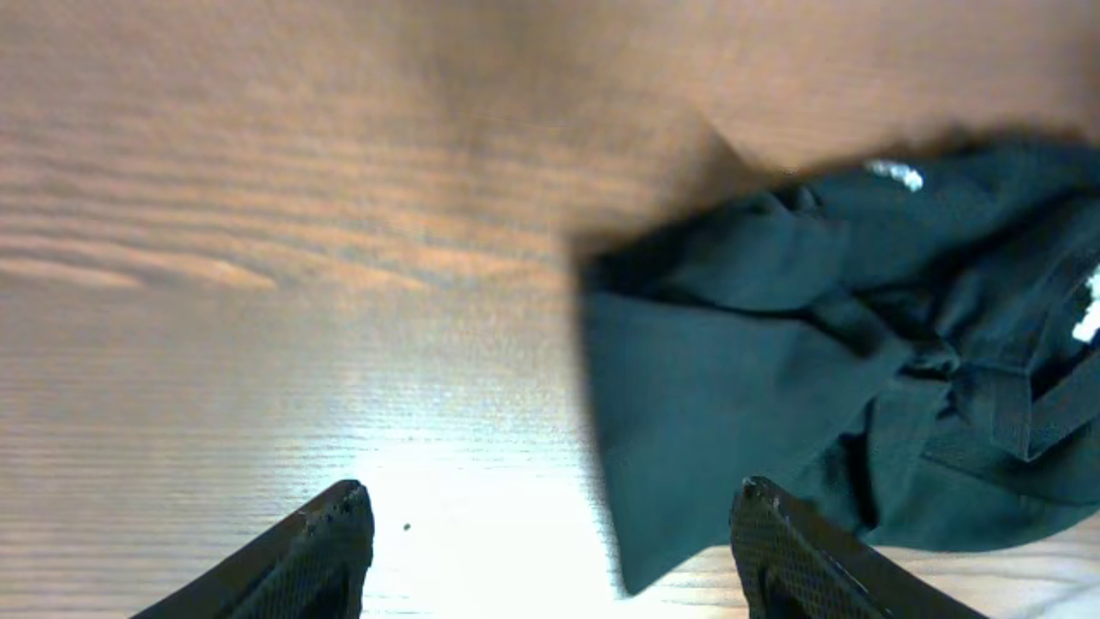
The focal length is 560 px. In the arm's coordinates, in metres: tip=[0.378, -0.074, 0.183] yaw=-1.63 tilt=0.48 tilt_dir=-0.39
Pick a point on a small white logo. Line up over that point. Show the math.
Small white logo: at (896, 171)
Going straight down, the gripper lands at: (487, 374)
Gap right in the image ≈ 0.227 m
Gap up in the image ≈ 0.114 m
Image right, in the arm's axes = (cos(yaw), sin(yaw)) = (cos(-1.63), sin(-1.63)) = (-0.059, -0.998)
Image up, in the arm's axes = (-sin(yaw), cos(yaw)) = (0.998, -0.059)
Move = gap right × image right + gap up × image up = 0.227 × (-0.059, -0.998) + 0.114 × (0.998, -0.059) = (0.100, -0.233) m
Goal = tip + move = (0.378, -0.074) + (0.100, -0.233) = (0.478, -0.307) m
Length of the move = √(0.100² + (-0.233)²) = 0.254 m
Lined up to begin with (within 0.02 m)? 0.254 ≥ 0.02, so no
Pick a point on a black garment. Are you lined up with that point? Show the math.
Black garment: at (834, 351)
Going straight down, the gripper lands at: (487, 374)
Gap right in the image ≈ 0.187 m
Gap up in the image ≈ 0.013 m
Image right, in the arm's axes = (cos(yaw), sin(yaw)) = (cos(-1.63), sin(-1.63)) = (-0.059, -0.998)
Image up, in the arm's axes = (-sin(yaw), cos(yaw)) = (0.998, -0.059)
Move = gap right × image right + gap up × image up = 0.187 × (-0.059, -0.998) + 0.013 × (0.998, -0.059) = (0.002, -0.187) m
Goal = tip + move = (0.378, -0.074) + (0.002, -0.187) = (0.380, -0.261) m
Length of the move = √(0.002² + (-0.187)²) = 0.187 m
Lined up (within 0.02 m)? 0.187 ≥ 0.02, so no
